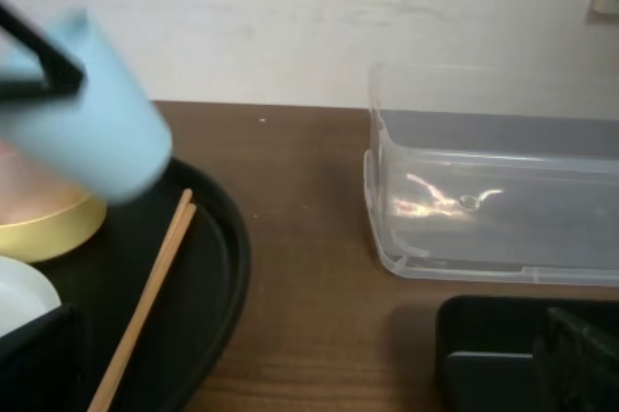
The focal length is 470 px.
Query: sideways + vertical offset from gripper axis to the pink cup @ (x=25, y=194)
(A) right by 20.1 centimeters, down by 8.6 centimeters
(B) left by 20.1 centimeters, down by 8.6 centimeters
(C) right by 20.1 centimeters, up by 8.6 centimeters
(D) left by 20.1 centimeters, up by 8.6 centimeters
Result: (B) left by 20.1 centimeters, down by 8.6 centimeters
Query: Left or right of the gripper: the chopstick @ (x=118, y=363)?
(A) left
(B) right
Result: (A) left
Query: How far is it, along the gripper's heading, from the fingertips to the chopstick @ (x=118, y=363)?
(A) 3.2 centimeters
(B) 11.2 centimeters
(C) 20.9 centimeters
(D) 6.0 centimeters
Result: (B) 11.2 centimeters
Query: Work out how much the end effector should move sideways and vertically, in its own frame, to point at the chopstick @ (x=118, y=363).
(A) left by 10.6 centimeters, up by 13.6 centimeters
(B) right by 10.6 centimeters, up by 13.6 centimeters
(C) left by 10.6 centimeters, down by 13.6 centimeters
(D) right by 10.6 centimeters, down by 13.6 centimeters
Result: (C) left by 10.6 centimeters, down by 13.6 centimeters
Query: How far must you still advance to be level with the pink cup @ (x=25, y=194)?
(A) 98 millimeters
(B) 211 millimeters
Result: (B) 211 millimeters
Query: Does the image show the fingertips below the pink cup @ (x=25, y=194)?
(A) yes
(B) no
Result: (A) yes
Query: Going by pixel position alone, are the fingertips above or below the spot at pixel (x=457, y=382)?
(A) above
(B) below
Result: (A) above
